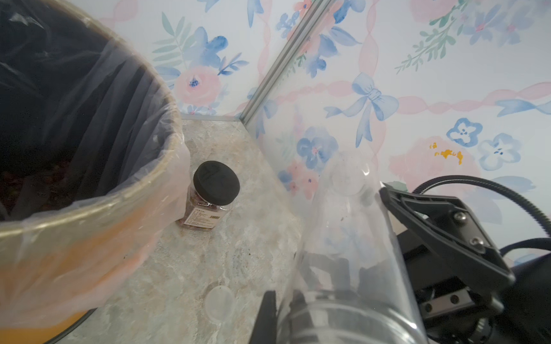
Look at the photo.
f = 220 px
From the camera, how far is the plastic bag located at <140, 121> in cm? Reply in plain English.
The camera is 23.0 centimeters from the plastic bag located at <140, 121>.
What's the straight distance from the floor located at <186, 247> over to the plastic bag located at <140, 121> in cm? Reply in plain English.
Close to 25.9 centimeters.
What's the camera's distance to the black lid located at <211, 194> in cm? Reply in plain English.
I'd say 37.3 centimeters.
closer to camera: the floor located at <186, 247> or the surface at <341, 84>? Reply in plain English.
Pretty sure it's the floor located at <186, 247>.
